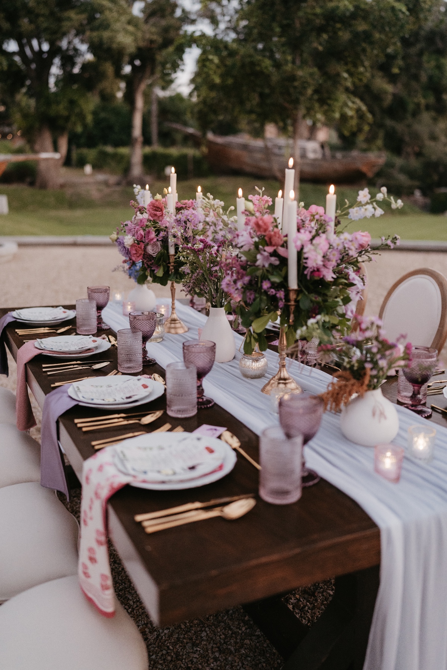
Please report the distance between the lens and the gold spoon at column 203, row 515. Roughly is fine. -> about 1.7 meters
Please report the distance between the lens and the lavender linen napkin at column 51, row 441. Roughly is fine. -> about 2.3 meters
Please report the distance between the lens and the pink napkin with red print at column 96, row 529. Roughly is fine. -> about 1.8 meters
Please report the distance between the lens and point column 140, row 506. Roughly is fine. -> about 1.8 meters
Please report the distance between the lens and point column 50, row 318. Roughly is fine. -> about 3.3 meters
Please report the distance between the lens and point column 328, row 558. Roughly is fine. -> about 1.7 meters
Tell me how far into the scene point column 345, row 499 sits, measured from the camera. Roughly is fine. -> about 1.8 meters
